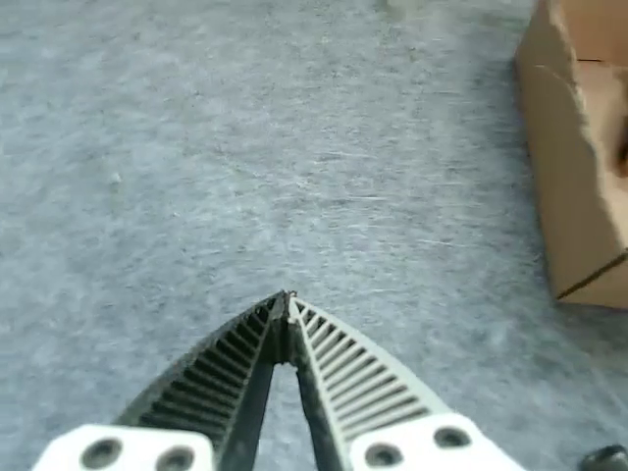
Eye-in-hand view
> So which is further, the spot at pixel (292, 150) or the spot at pixel (226, 333)?
the spot at pixel (292, 150)
> So which is further, the spot at pixel (182, 364) or the spot at pixel (357, 41)?
the spot at pixel (357, 41)
> So which is further, the spot at pixel (219, 27) or the spot at pixel (511, 122)?
the spot at pixel (219, 27)
> How far does the spot at pixel (570, 220) lie from the point of view of this shot? Round it. Say it as you would aloud.
eighteen centimetres
